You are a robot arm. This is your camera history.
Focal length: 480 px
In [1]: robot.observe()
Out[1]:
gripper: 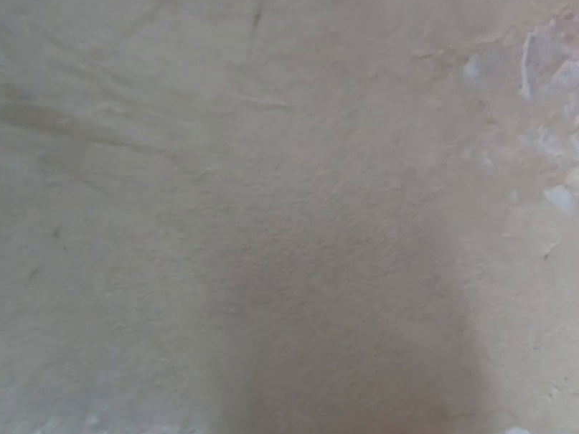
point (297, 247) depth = 10.5 centimeters.
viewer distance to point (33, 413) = 10.9 centimeters.
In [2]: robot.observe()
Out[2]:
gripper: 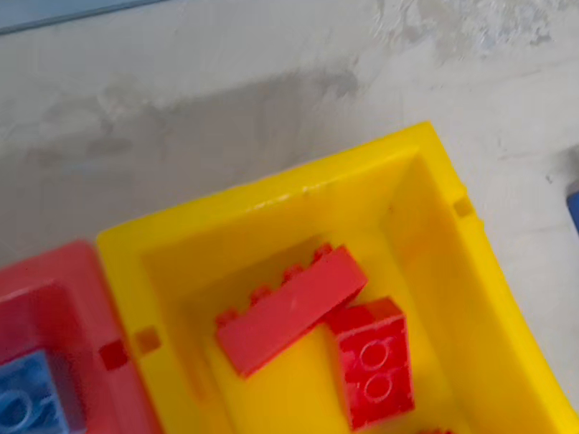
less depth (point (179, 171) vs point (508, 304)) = Point (508, 304).
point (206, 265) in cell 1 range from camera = 10.6 centimeters.
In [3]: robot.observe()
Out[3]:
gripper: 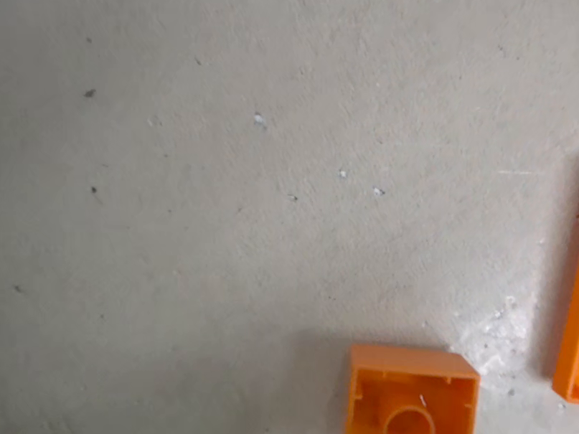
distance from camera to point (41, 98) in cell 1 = 10.9 centimeters.
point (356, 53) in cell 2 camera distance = 28.1 centimeters.
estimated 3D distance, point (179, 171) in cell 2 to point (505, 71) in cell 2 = 19.6 centimeters.
